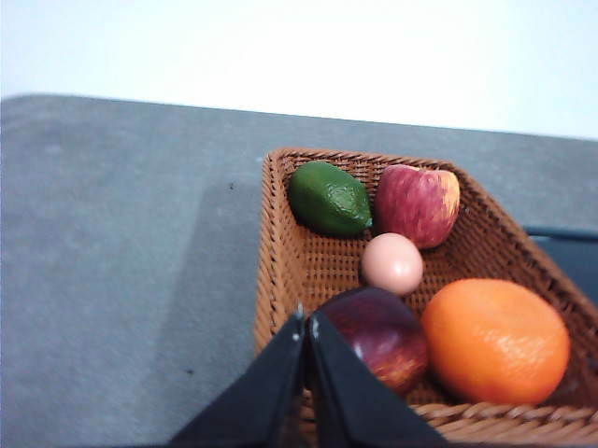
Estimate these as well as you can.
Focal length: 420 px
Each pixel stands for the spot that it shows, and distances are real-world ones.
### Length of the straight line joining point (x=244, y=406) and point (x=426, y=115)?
Looks like 28.9 inches.

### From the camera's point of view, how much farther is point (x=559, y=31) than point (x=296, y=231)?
Estimated 12.7 inches.

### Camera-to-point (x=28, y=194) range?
It's roughly 15.8 inches from the lens.

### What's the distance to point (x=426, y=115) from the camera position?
I'd estimate 29.3 inches.

